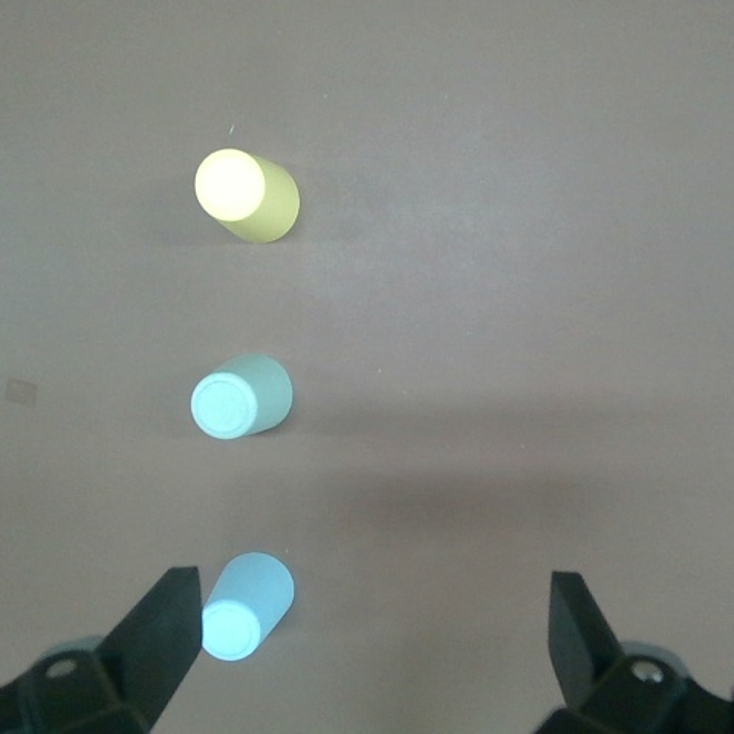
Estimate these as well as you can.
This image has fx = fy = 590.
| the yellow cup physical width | 6 cm. |
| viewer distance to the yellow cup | 47 cm. |
